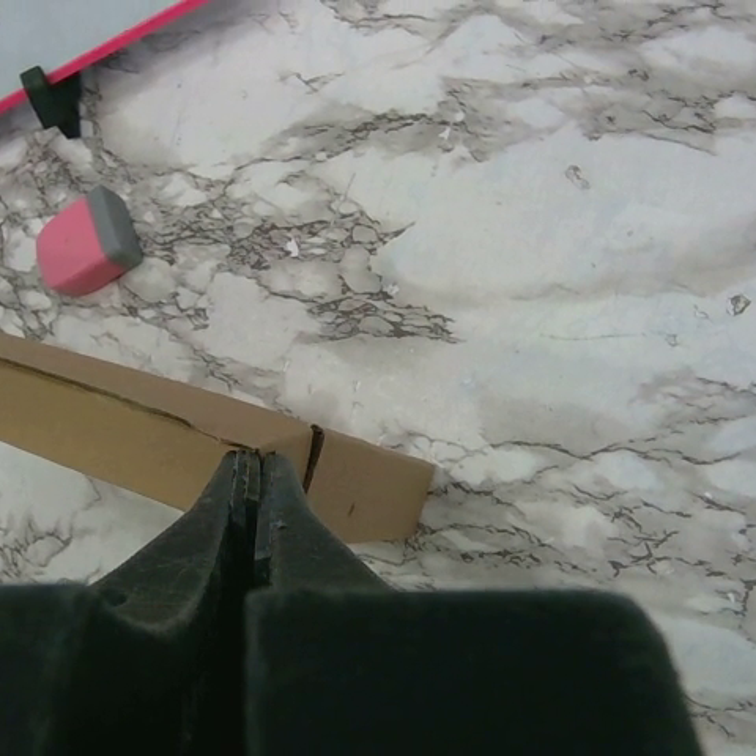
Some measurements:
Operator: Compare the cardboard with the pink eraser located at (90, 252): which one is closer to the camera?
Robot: The cardboard.
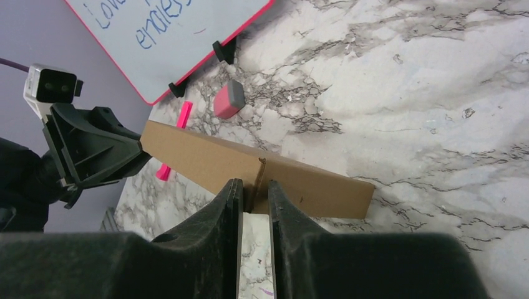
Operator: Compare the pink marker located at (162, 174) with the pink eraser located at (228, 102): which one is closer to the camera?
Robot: The pink eraser.
